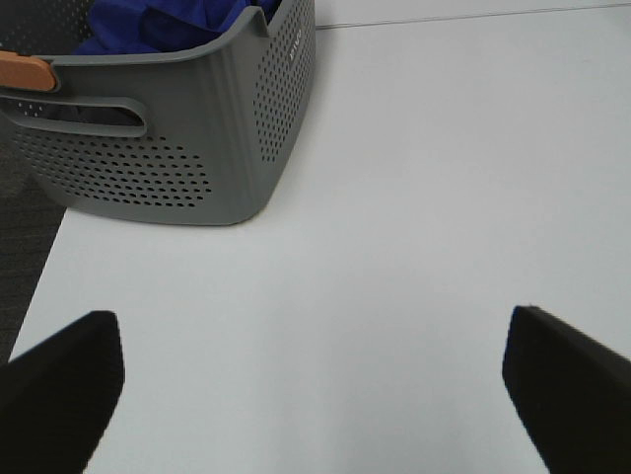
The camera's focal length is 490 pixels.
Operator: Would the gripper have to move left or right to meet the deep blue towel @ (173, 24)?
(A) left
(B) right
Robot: A
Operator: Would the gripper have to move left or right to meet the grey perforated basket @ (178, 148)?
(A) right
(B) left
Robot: B
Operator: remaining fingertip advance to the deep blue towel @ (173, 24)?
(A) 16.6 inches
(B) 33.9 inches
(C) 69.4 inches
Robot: A
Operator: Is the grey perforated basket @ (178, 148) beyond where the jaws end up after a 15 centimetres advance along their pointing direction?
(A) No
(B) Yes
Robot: B
